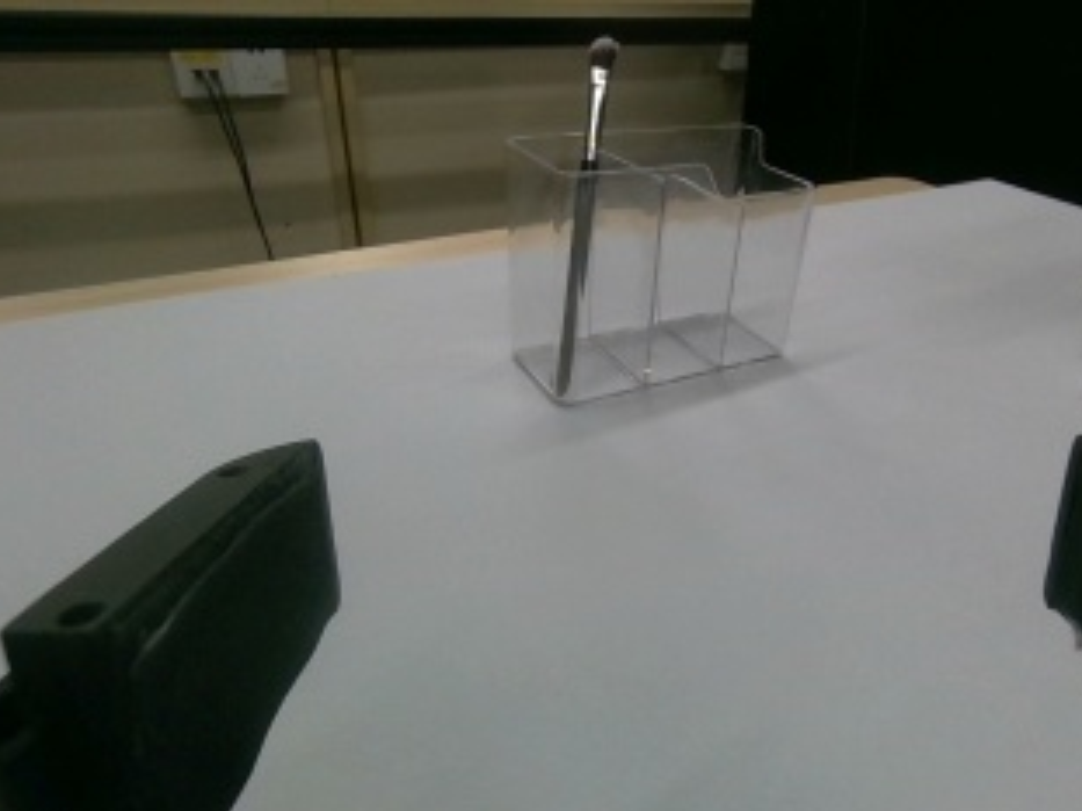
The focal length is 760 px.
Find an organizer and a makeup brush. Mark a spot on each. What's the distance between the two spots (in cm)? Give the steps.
Organizer: pixel (673, 304), depth ~ 32.6 cm
Makeup brush: pixel (603, 50), depth ~ 32.5 cm
Difference in the image plane ~ 11.4 cm
Depth difference = 32.6 - 32.5 = 0.1 cm
Distance = sqrt(difference in the image plane**2 + depth difference**2) = sqrt(11.4**2 + 0.1**2) = 11.4 cm
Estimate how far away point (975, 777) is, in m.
0.190
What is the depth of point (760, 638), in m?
0.225
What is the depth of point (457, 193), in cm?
160.4
